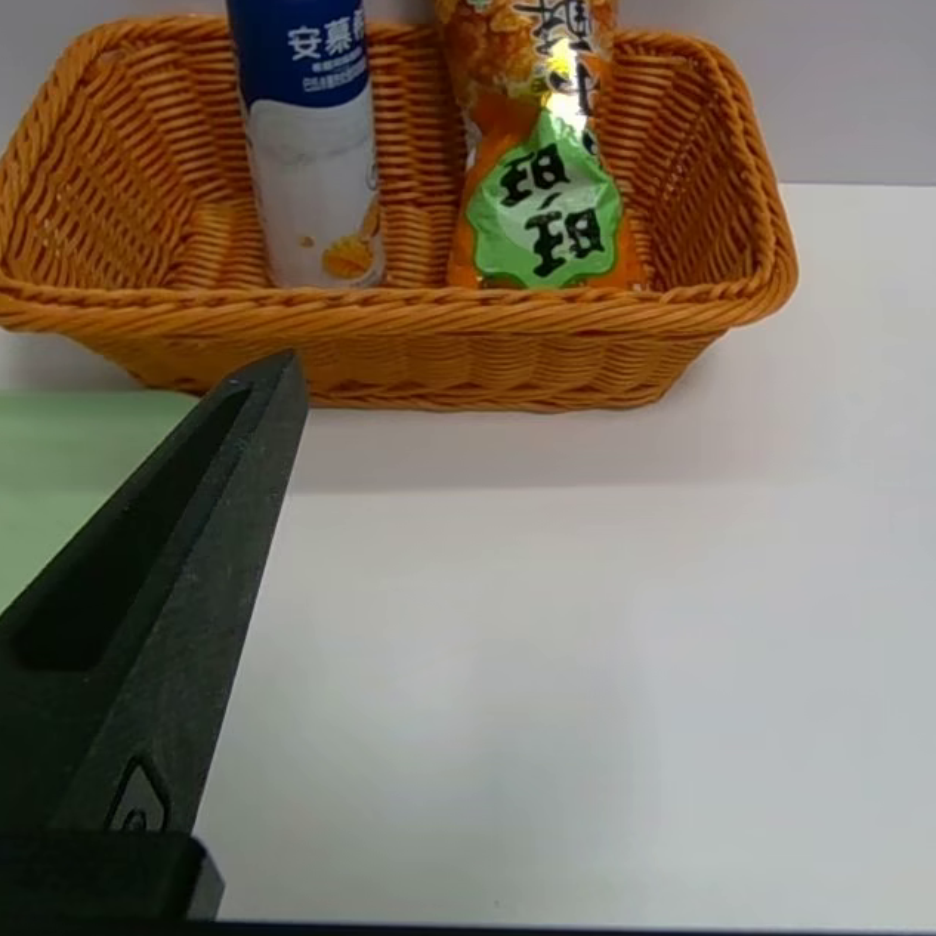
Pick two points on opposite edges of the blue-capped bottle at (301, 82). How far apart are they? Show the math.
Physical span ≈ 4.5 cm
Endpoints: (240, 87), (369, 77)
Apparent span = sqrt((369 - 240)^2 + (87 - 77)^2) = 129 px
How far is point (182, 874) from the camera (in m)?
0.065
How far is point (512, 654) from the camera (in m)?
0.335
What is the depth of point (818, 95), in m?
0.488
